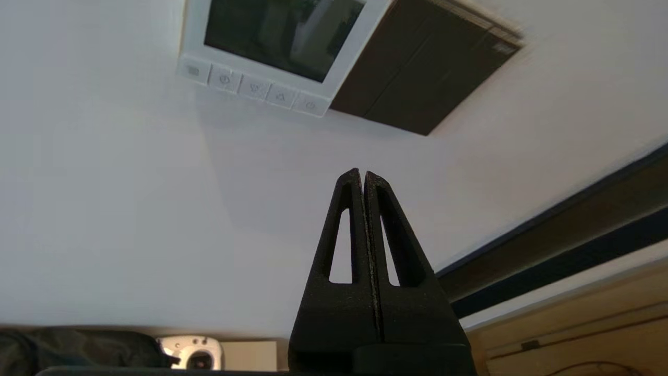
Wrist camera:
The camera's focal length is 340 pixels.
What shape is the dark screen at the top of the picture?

Rectangular

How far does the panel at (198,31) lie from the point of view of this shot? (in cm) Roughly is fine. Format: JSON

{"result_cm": 16}

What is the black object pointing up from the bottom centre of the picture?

A gripper

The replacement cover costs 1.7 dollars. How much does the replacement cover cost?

The replacement cover costs 1.7 dollars.

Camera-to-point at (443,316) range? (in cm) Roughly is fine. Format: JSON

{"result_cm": 7}

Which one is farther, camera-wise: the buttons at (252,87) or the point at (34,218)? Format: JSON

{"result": "point at (34,218)"}

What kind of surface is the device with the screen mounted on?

A plain white wall

